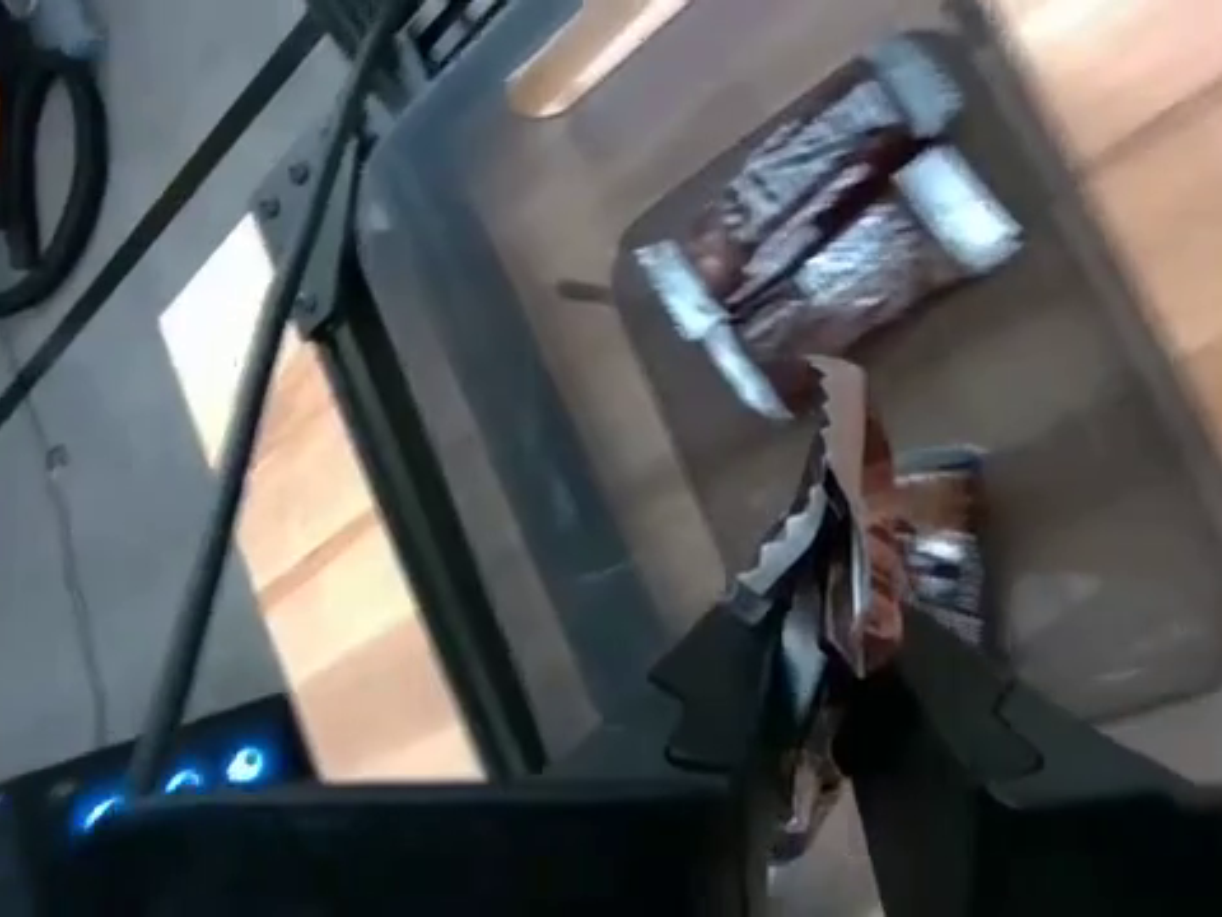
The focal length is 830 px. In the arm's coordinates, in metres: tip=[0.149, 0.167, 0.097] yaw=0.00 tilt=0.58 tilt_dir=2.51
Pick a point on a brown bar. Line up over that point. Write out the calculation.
Brown bar: pixel (854, 546)
Going straight down, the gripper lands at: (972, 539)
Gap right in the picture ~ 0.013 m, ignoring height (the point only appears left of the landing spot because of the viewpoint)
Gap up in the picture ~ 0.011 m
Picture right, in the arm's axes = (cos(yaw), sin(yaw)) = (cos(0.00), sin(0.00)) = (1.000, 0.000)
Picture up, in the arm's axes = (-sin(yaw), cos(yaw)) = (0.000, 1.000)
Move = gap right * picture right + gap up * picture up = 0.013 * (1.000, 0.000) + 0.011 * (0.000, 1.000) = (0.013, 0.011) m
New position = tip + move = (0.149, 0.167) + (0.013, 0.011) = (0.162, 0.178) m
Distance to move = sqrt(0.013**2 + 0.011**2) = 0.017 m
Lined up to begin with (within 0.02 m)? 0.017 < 0.02, so yes
